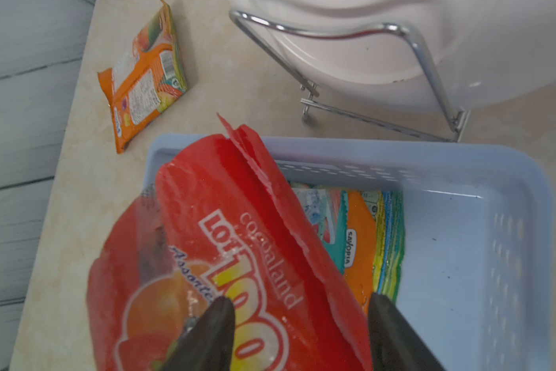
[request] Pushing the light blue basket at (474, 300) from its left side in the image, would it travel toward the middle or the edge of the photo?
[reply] The edge.
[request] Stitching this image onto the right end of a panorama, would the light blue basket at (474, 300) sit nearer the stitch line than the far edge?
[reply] No.
